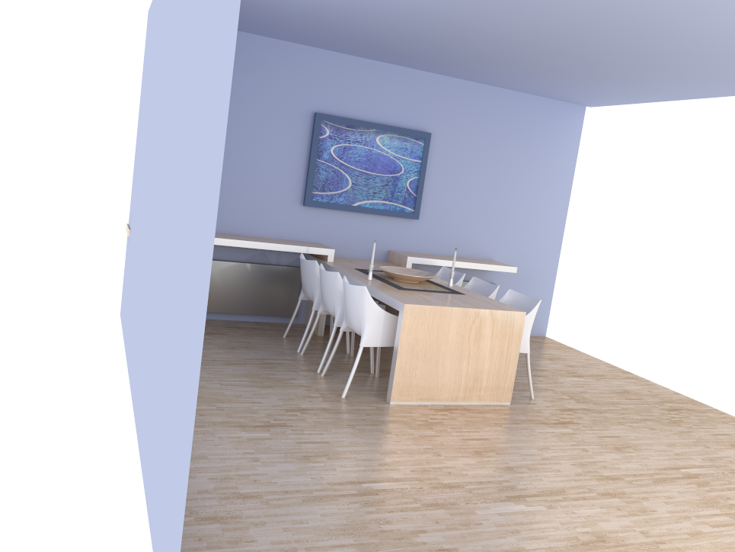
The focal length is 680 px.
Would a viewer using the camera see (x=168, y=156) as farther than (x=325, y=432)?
No

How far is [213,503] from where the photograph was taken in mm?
3012

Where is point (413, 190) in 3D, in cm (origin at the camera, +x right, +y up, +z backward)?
(47, 88, -699)

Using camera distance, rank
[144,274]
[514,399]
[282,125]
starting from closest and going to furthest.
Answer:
[144,274] < [514,399] < [282,125]

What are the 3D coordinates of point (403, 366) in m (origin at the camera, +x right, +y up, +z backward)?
(0.25, -0.63, -4.71)

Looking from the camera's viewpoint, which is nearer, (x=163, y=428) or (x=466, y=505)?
(x=163, y=428)

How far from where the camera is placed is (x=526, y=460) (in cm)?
404

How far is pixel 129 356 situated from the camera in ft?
15.3

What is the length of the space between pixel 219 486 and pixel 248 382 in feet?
5.32

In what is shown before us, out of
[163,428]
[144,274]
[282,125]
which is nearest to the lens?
[163,428]

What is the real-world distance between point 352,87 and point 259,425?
12.5ft

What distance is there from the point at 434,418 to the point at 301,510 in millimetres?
1666

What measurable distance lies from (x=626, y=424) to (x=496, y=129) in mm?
3562

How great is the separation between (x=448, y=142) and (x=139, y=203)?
3.48 meters

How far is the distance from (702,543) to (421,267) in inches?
171

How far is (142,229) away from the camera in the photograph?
4.40m

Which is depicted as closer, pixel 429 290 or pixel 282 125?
pixel 429 290

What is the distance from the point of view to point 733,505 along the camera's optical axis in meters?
3.80

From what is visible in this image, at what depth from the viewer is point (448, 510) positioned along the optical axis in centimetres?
326

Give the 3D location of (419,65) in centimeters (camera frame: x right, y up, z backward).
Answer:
(51, 206, -662)

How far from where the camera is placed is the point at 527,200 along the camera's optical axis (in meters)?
7.60

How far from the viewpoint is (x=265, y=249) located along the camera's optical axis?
660 cm

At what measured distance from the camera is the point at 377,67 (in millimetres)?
6687
